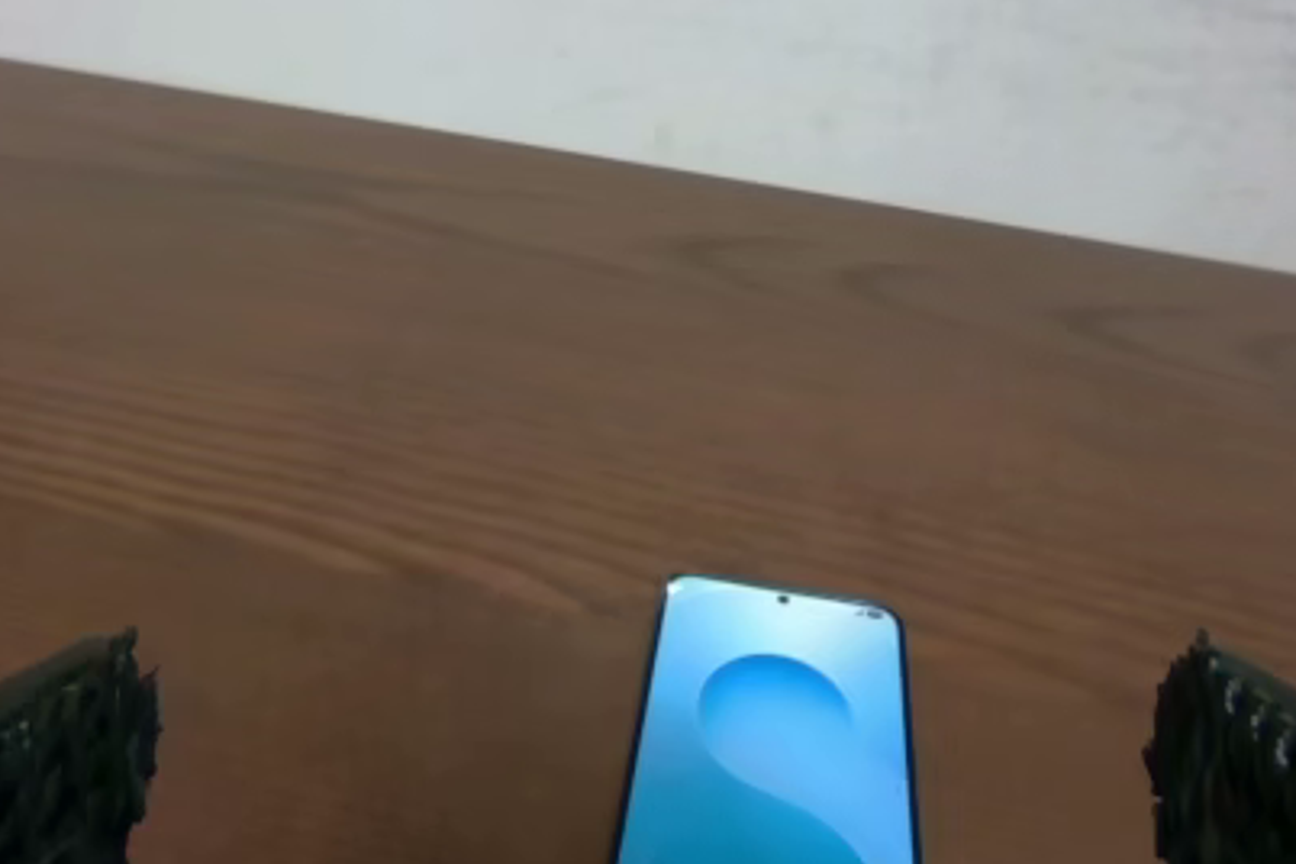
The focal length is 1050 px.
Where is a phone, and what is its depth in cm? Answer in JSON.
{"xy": [772, 817], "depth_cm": 26.1}
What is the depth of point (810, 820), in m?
0.261
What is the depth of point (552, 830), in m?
0.260
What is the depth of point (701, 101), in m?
0.599
